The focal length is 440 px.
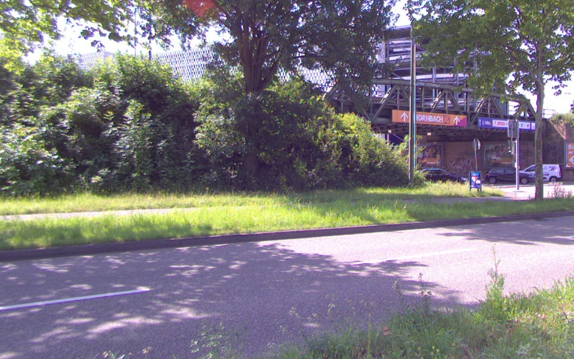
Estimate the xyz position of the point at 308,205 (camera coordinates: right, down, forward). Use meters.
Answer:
(0.68, 0.75, 13.36)

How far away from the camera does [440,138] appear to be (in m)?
51.4

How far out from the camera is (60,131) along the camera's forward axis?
68.9ft

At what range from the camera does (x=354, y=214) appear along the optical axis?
447 inches

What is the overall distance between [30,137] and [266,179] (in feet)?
33.4

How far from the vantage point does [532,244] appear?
8.20m

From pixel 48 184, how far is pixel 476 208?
1622 cm

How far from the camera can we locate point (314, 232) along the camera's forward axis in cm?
1026

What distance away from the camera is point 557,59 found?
17.7m

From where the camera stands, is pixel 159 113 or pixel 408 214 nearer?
pixel 408 214

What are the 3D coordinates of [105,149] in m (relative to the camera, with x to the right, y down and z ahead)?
(-8.56, -1.42, 21.93)

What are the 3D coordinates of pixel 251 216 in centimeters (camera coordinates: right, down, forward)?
(-82, 82, 1055)

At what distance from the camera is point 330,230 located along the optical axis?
1048cm

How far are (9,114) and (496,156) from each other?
148ft

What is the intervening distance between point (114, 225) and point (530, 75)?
16.2 m

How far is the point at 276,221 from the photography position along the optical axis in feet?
34.5

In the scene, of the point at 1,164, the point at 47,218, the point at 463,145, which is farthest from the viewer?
the point at 463,145

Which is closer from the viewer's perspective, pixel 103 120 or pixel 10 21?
pixel 10 21

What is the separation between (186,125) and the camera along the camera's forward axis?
25178mm

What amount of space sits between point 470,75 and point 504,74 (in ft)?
5.08

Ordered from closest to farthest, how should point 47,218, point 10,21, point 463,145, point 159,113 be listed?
point 47,218 < point 10,21 < point 159,113 < point 463,145

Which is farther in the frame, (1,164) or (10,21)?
(1,164)

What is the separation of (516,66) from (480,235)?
13.9 meters
